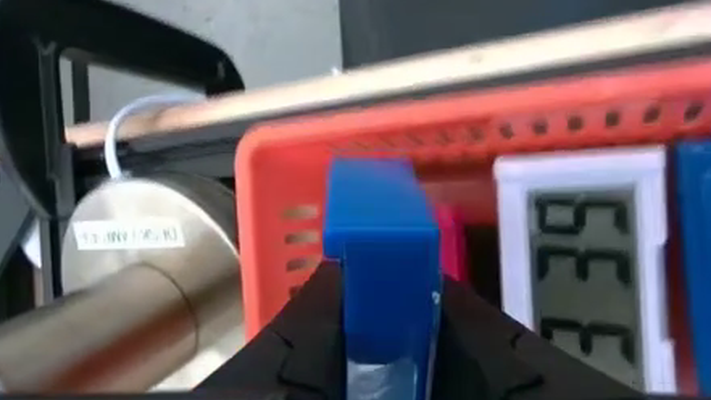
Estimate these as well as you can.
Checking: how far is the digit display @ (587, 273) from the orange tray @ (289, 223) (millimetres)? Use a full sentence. In the real scene, the digit display @ (587, 273) and the orange tray @ (289, 223) are separated by 68 mm, point to point.
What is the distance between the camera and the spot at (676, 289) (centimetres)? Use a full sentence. The distance between the lens and the spot at (676, 289) is 11.0 cm.
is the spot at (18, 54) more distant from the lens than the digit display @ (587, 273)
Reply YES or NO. YES
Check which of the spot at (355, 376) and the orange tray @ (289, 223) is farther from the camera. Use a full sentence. Of the spot at (355, 376) and the orange tray @ (289, 223), the one farther from the camera is the orange tray @ (289, 223).
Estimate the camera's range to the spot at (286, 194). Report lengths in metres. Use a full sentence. Along the camera's viewing axis, the spot at (286, 194) is 0.128 m out.
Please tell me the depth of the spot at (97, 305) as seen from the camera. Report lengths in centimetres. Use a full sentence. The z-distance from the camera to the spot at (97, 305) is 14.6 cm.
